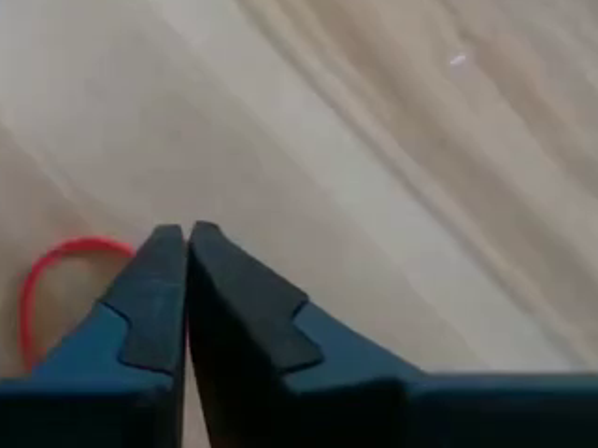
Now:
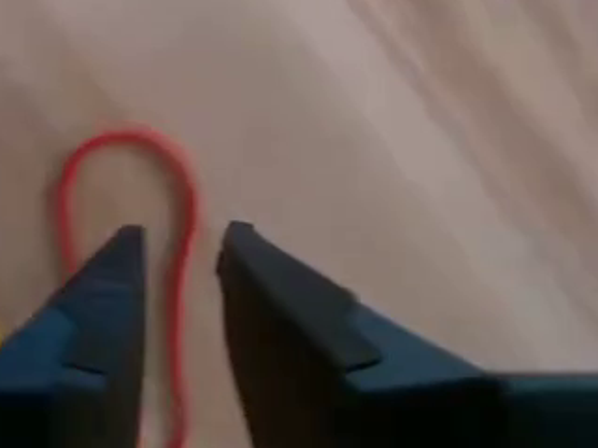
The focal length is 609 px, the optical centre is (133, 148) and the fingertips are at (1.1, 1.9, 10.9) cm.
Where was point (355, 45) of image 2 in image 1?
[322, 131]
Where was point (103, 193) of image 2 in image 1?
[65, 304]
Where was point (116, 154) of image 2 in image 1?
[78, 264]
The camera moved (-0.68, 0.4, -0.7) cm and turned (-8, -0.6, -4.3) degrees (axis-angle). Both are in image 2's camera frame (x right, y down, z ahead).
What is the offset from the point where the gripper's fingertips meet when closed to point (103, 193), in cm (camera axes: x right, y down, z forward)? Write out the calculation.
Same point in image 1: (65, 304)
Lens distortion: small
Corrected for the turn = (65, 304) rotated by (8, 0.6, 4.3) degrees = (65, 211)
Parallax in x = 65 − 103 = -38 px
Pixels from centre = 65 − 133 = -68 px
Depth = (focal length × move right − pixels from centre × move ahead) ÷ parallax = (609 × (-0.68) − (-68) × (-0.7)) ÷ (-38) = (-414.12 − 47.6) ÷ (-38) = -461.72 ÷ (-38) = 12.2 cm
Right of the camera = (x − centre x) × depth ÷ focal length = (103 − 133) × 12.2 ÷ 609 = -0.6 cm
Down from the camera = (y − centre y) × depth ÷ focal length = (193 − 148) × 12.2 ÷ 609 = 0.9 cm
Offset = (right, down, depth) − fingertips = (-0.6, 0.9, 12.2) − (1.1, 1.9, 10.9) = (-1.7, -1.0, 1.3) cm
Between the fingers? no
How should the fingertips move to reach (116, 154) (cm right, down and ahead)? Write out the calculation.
Same point in image 1: (78, 264)
Lens distortion: small
Corrected for the turn = (78, 264) rotated by (8, 0.6, 4.3) degrees = (80, 174)
Parallax in x = 80 − 116 = -36 px
Pixels from centre = 80 − 133 = -53 px
Depth = (focal length × move right − pixels from centre × move ahead) ÷ parallax = (609 × (-0.68) − (-53) × (-0.7)) ÷ (-36) = (-414.12 − 37.1) ÷ (-36) = -451.22 ÷ (-36) = 12.5 cm
Right of the camera = (x − centre x) × depth ÷ focal length = (116 − 133) × 12.5 ÷ 609 = -0.3 cm
Down from the camera = (y − centre y) × depth ÷ focal length = (154 − 148) × 12.5 ÷ 609 = 0.1 cm
Offset = (right, down, depth) − fingertips = (-0.3, 0.1, 12.5) − (1.1, 1.9, 10.9) = (-1.4, -1.8, 1.6) cm
Between the fingers? no
